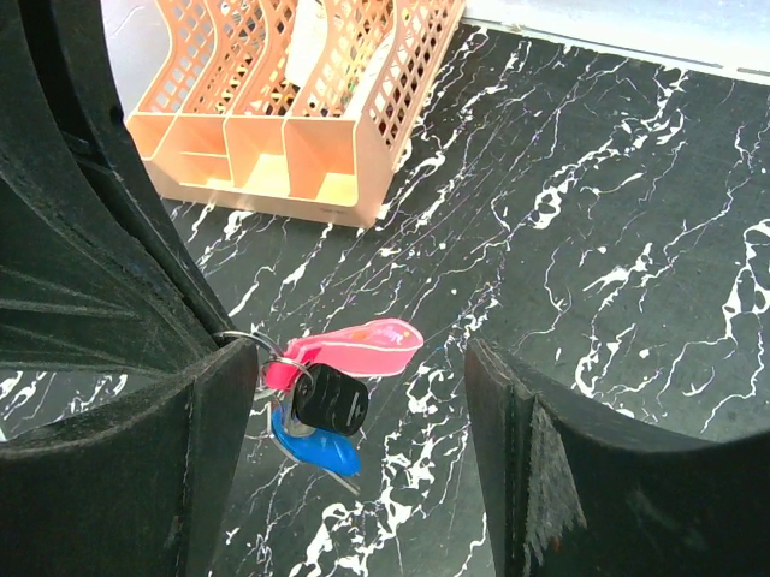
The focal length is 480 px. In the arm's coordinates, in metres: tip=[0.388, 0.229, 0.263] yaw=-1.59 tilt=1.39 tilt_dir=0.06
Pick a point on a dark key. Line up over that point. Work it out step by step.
Dark key: pixel (330, 402)
Spot straight below the gripper: (491, 458)
Gap right in the image ≈ -0.019 m
Gap up in the image ≈ -0.011 m (measured in the arm's xy plane; from this camera angle, the point appears above the landing spot)
Image right, in the arm's axes = (cos(yaw), sin(yaw)) = (cos(-1.59), sin(-1.59)) = (-0.019, -1.000)
Image up, in the arm's axes = (-sin(yaw), cos(yaw)) = (1.000, -0.019)
Move = gap right × image right + gap up × image up = -0.019 × (-0.019, -1.000) + (-0.011) × (1.000, -0.019) = (-0.011, 0.019) m
Target = tip + move = (0.388, 0.229) + (-0.011, 0.019) = (0.377, 0.248) m
Length of the move = √((-0.011)² + 0.019²) = 0.022 m
Lined up to begin with (within 0.02 m)? 0.022 ≥ 0.02, so no
